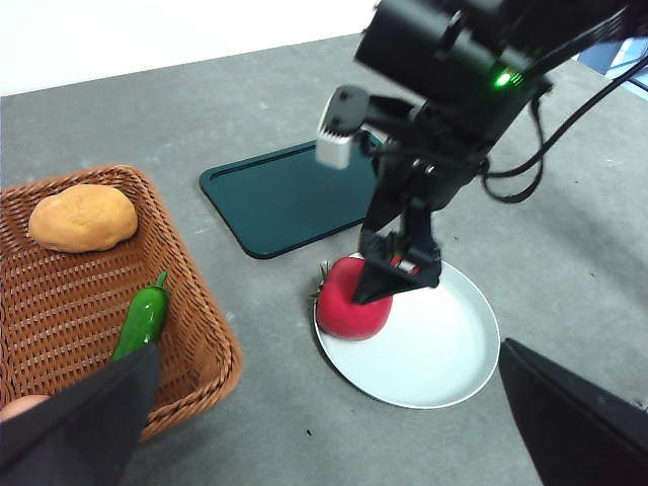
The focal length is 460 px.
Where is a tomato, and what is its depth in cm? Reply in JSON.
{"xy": [347, 319], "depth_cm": 41.4}
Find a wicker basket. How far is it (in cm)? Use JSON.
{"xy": [66, 301], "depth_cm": 43.3}
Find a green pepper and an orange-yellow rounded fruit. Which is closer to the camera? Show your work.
Green pepper: at (143, 328), depth ~ 39.2 cm
Orange-yellow rounded fruit: at (91, 217), depth ~ 43.4 cm
Compare the depths: 39.2 < 43.4
Closer: green pepper
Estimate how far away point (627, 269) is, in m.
0.575
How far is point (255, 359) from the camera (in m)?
0.429
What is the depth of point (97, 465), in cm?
9.5
